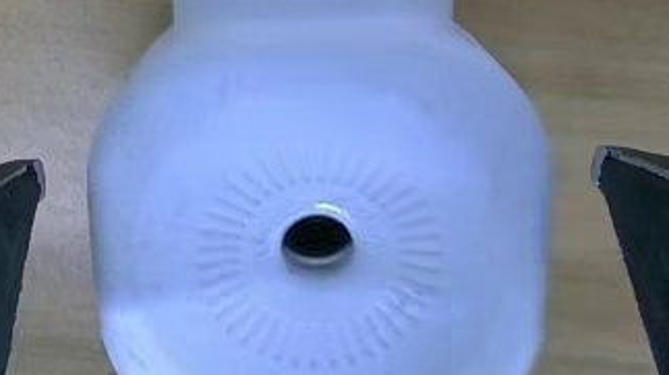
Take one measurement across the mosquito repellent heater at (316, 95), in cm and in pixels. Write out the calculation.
Actual span ≈ 4.6 cm
Opposite edges: (123, 95), (525, 95)
Span in the image = 525 - 123 = 402 px
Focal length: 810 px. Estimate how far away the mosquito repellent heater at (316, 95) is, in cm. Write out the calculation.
Distance from the camera = focal length × actual span / span in the image = 810 × 4.6 / 402 = 9.3 cm
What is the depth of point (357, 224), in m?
0.089
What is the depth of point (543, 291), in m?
0.095
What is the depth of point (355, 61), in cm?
8.6
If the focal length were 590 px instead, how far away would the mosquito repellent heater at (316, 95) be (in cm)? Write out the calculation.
Distance from the camera = focal length × actual span / span in the image = 590 × 4.6 / 402 = 6.8 cm
